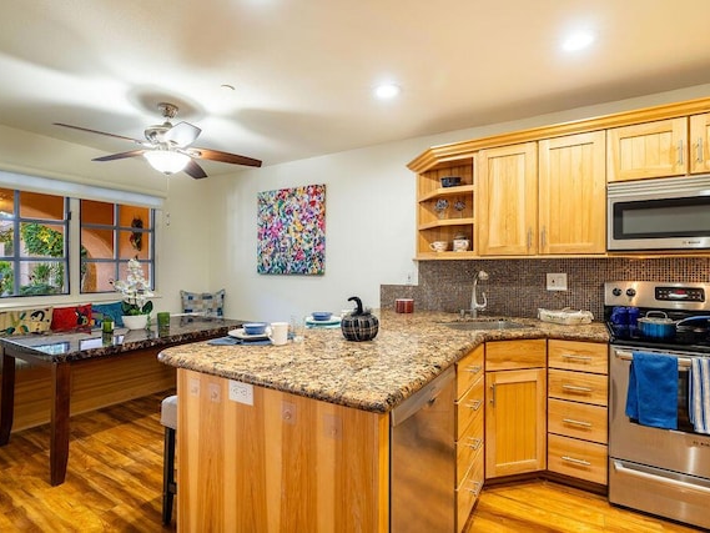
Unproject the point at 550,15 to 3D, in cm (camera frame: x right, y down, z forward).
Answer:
(87, -112, 173)

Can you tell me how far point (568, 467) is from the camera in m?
2.23

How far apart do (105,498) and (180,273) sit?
2727mm

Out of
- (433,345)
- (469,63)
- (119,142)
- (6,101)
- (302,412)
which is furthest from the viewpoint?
(119,142)

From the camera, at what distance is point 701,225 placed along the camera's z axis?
2134 millimetres

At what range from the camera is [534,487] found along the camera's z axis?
7.46 ft

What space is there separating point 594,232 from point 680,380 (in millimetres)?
913

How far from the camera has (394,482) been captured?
1.12m

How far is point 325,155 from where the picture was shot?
12.7 ft

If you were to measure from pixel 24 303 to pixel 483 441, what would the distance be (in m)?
3.81

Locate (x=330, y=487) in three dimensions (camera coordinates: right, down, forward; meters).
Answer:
(-0.07, 0.65, 1.13)

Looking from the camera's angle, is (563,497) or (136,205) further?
(136,205)

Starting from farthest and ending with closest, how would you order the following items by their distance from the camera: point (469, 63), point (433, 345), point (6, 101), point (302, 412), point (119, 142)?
point (119, 142), point (6, 101), point (469, 63), point (433, 345), point (302, 412)

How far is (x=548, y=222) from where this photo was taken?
2535 millimetres

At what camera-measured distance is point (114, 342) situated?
8.08 ft

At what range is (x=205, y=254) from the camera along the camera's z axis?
188 inches

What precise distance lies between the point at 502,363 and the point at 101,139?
3.70 m

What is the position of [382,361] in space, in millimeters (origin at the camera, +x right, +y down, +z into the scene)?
(101, 354, 1443)

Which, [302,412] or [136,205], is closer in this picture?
[302,412]

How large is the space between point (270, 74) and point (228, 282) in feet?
9.44

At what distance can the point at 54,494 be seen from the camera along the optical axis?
2155 millimetres

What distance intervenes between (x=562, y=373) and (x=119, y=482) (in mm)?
2684

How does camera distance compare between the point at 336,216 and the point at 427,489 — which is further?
the point at 336,216
